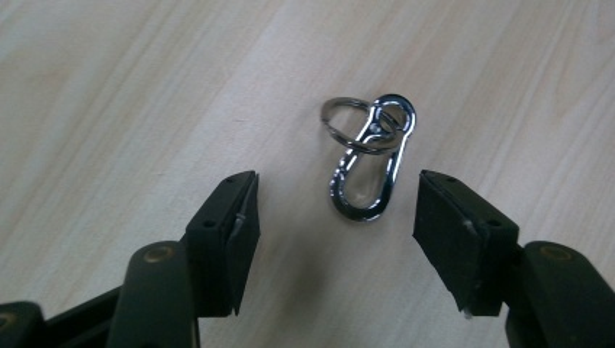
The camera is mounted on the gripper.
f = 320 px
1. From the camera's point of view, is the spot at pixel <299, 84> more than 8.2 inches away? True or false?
False
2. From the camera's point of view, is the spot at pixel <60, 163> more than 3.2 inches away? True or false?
True
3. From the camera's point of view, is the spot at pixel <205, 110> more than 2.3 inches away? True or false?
True
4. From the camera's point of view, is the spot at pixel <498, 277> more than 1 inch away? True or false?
True
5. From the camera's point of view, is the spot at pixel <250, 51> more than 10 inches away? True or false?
False
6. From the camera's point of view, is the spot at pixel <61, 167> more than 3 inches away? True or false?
True
